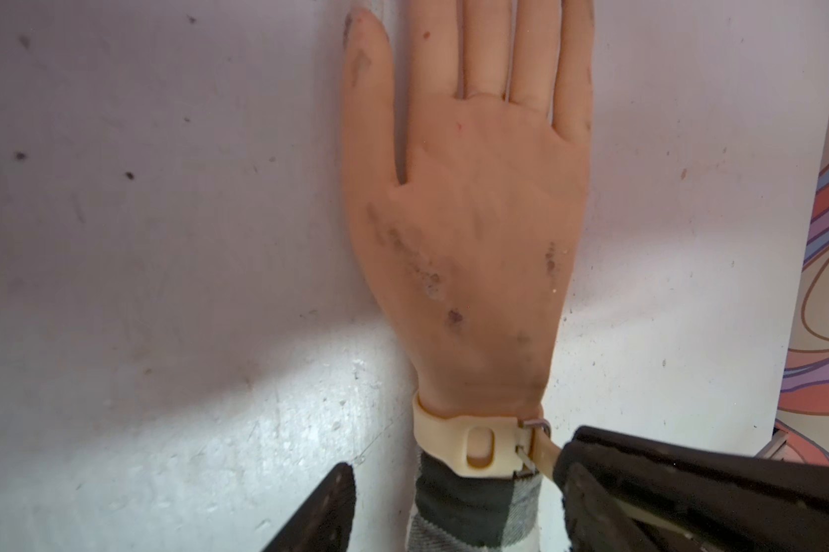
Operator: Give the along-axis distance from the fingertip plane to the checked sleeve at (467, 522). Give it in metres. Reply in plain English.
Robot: In the pointing direction, the distance still to close between the jaws and the checked sleeve at (467, 522) is 0.013 m.
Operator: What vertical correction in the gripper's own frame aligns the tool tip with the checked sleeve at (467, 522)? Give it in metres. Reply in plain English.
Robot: The up/down move of the end effector in its own frame that lines it up with the checked sleeve at (467, 522) is 0.039 m down.
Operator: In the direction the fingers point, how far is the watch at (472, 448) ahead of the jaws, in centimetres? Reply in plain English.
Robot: Ignoring sideways offset, the watch at (472, 448) is ahead of the fingertips along the gripper's pointing direction by 2.4 cm.
